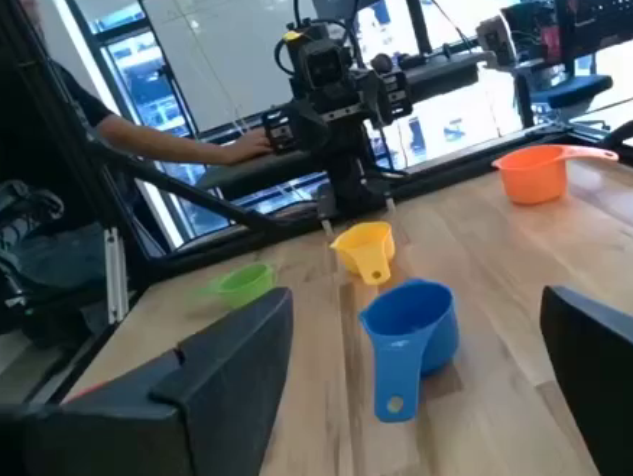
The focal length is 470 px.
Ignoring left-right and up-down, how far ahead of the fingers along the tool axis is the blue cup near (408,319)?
261 mm
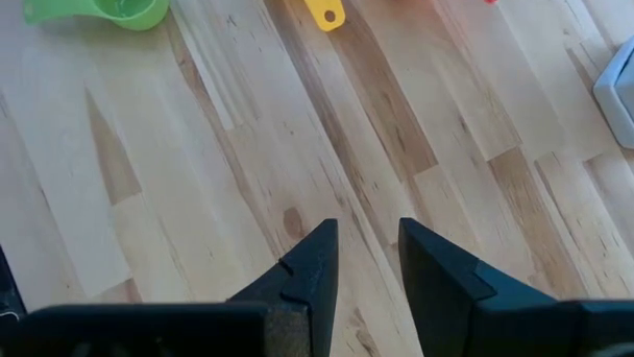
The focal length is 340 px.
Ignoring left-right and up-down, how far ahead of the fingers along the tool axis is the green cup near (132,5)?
269 mm
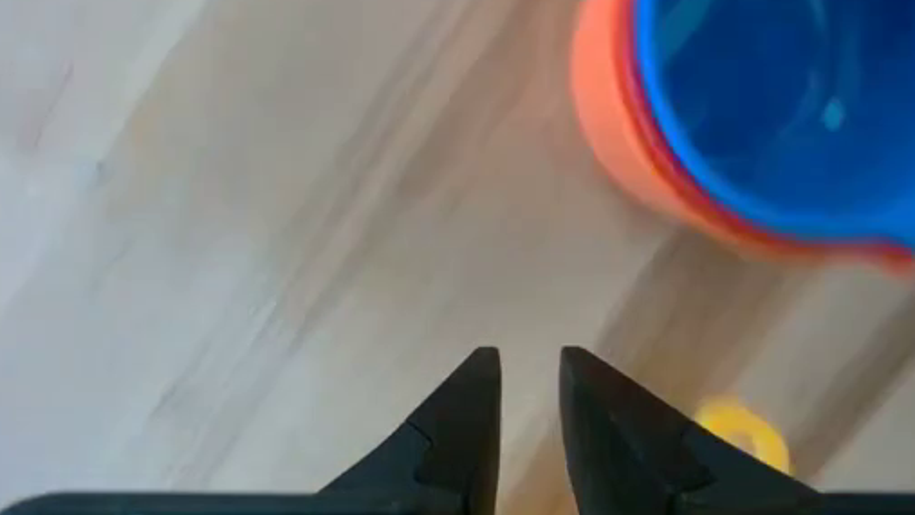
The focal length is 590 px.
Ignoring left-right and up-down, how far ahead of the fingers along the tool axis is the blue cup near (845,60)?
57 mm
